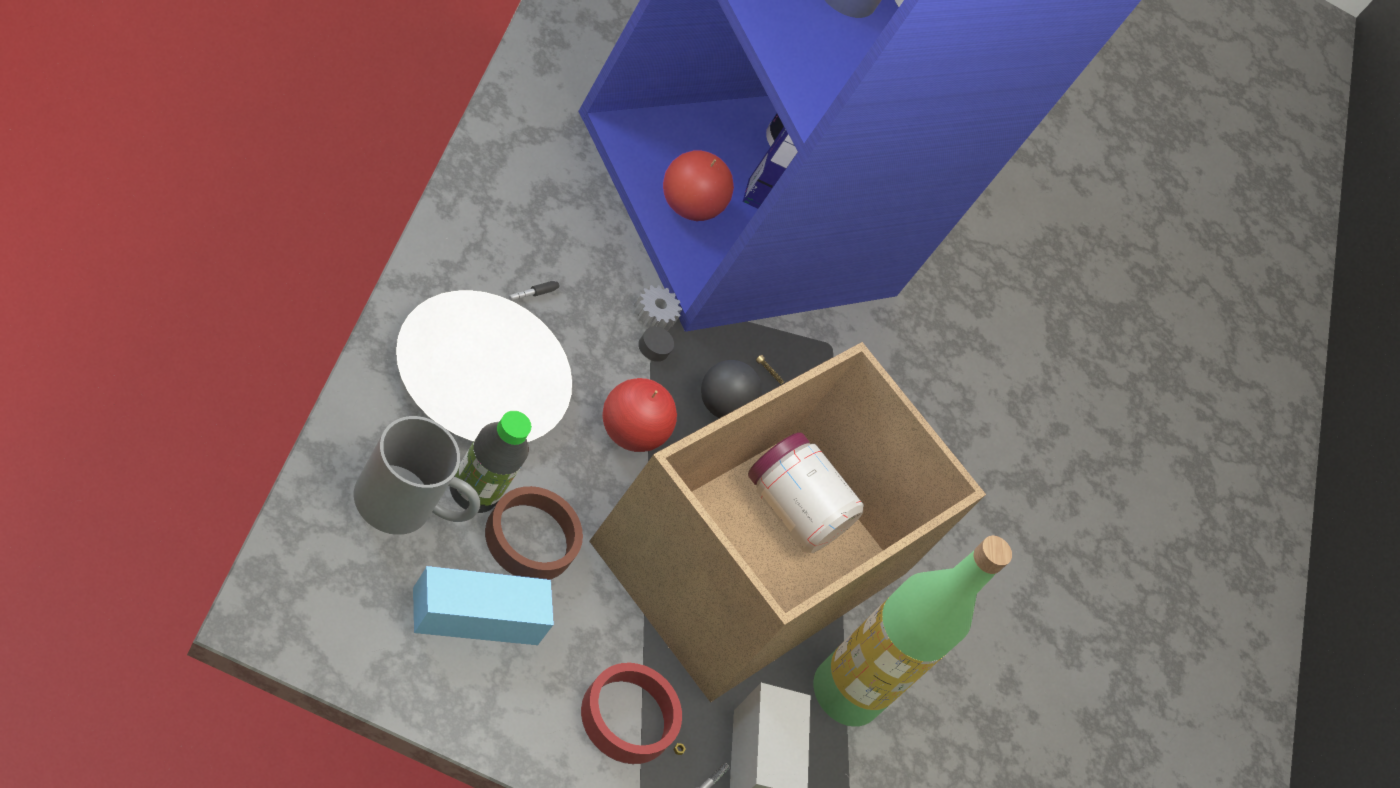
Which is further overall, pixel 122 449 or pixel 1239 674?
pixel 122 449

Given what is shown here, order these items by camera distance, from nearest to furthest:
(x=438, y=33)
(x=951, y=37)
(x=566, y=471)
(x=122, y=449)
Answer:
(x=951, y=37) < (x=566, y=471) < (x=122, y=449) < (x=438, y=33)

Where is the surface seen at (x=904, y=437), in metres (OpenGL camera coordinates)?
(0.208, -0.044, -2.125)

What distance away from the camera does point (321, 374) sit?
3.11 meters

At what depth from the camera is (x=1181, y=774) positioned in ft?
7.27

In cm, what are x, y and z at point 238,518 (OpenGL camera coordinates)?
(-64.6, -17.4, -292.3)

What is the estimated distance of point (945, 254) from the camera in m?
2.50

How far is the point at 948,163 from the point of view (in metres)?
2.18

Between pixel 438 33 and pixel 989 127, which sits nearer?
pixel 989 127

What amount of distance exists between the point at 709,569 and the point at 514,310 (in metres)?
0.39

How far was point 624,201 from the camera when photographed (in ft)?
7.66

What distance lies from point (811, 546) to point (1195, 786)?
1.624ft

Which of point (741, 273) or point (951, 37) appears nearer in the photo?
point (951, 37)

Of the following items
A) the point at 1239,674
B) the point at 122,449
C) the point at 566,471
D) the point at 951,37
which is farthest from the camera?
the point at 122,449

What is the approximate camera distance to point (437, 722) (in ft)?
6.23

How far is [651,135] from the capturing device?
239.2 centimetres

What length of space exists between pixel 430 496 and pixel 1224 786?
0.92 meters

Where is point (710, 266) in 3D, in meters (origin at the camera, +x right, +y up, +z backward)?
(0.012, 0.142, -2.319)

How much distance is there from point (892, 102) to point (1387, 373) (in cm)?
84.9

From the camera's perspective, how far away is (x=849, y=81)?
196.6cm

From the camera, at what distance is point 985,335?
245.6 cm

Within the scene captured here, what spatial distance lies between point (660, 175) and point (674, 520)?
0.55 meters

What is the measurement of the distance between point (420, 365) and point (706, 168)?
0.41m
